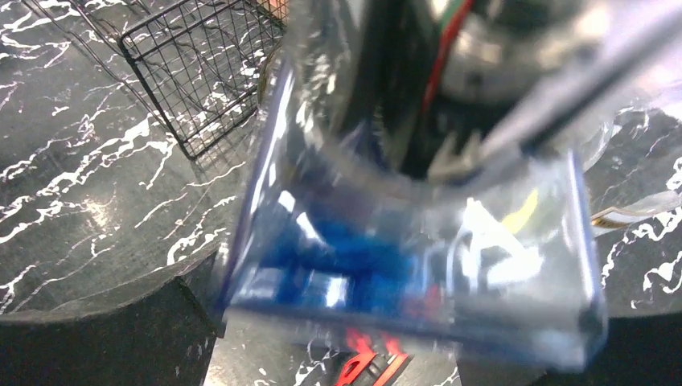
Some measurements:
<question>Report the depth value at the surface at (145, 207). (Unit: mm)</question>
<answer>325 millimeters</answer>
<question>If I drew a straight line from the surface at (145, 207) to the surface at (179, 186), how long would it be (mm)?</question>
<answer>35 millimeters</answer>
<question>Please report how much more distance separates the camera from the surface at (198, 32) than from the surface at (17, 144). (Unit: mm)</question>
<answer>79 millimeters</answer>
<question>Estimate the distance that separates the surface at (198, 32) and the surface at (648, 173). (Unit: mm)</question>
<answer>554 millimeters</answer>
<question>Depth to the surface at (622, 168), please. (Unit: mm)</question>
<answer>397 millimeters</answer>
